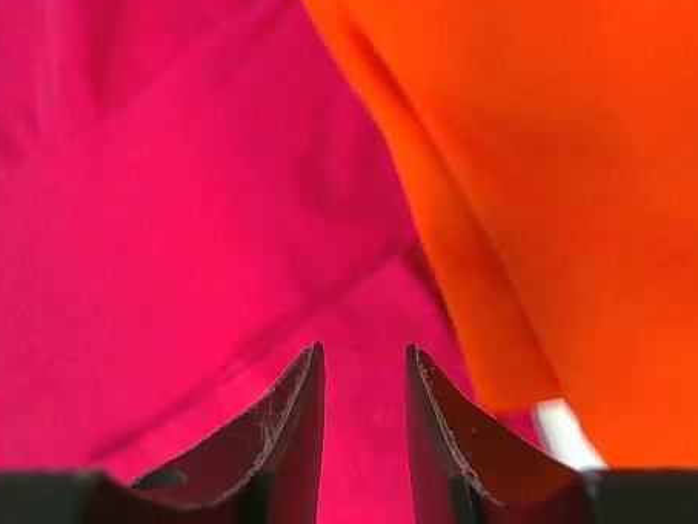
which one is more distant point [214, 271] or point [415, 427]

point [214, 271]

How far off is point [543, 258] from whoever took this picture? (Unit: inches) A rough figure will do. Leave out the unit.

6

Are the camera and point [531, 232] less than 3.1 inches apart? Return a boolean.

False

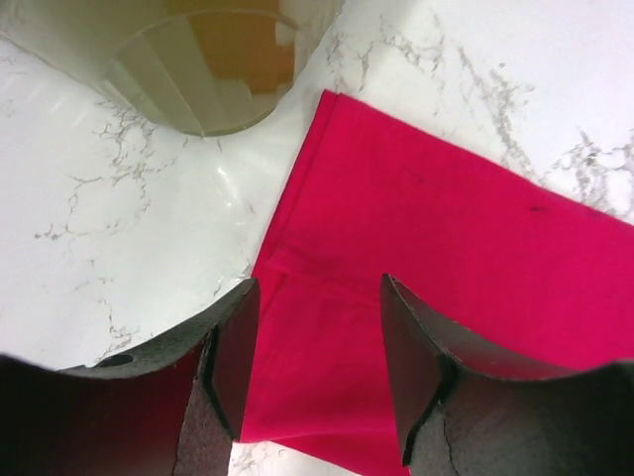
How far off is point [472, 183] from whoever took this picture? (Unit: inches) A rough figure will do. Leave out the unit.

10

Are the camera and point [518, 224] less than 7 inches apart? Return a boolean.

False

